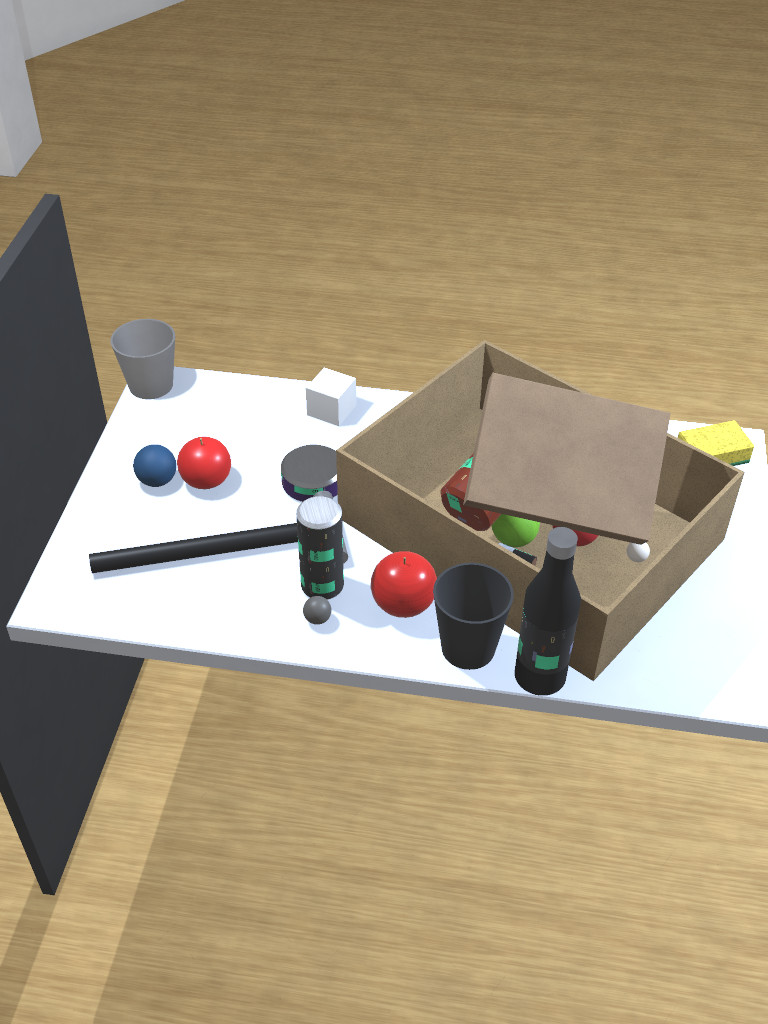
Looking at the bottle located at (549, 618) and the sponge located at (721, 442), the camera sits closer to the bottle.
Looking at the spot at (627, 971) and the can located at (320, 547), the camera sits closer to the can located at (320, 547).
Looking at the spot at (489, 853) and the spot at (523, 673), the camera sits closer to the spot at (523, 673).
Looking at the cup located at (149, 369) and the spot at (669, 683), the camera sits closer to the spot at (669, 683).
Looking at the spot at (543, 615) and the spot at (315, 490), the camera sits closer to the spot at (543, 615).
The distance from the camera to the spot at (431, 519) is 1.41m.
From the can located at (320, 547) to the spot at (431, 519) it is 0.14m.
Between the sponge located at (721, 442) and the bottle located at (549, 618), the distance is 0.50m.
